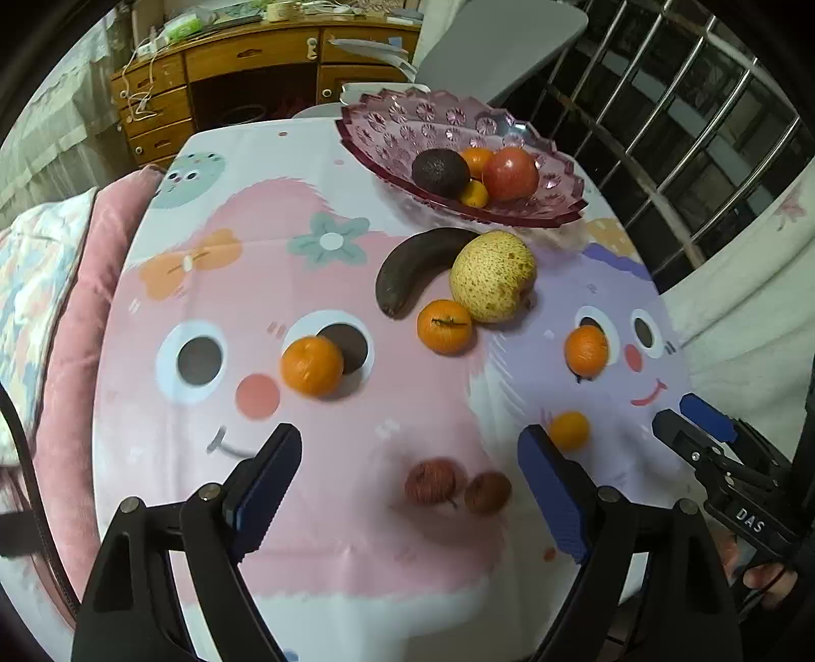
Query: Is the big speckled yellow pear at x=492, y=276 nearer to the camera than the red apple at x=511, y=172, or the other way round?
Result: The big speckled yellow pear.
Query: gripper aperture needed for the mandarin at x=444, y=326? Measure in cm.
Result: 4.1 cm.
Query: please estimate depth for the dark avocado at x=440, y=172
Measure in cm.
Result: 25.9 cm.
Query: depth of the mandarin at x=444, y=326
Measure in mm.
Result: 215 mm.
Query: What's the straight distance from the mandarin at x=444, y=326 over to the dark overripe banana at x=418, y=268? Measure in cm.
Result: 5.6 cm.
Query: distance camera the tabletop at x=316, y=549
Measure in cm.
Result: 16.8 cm.
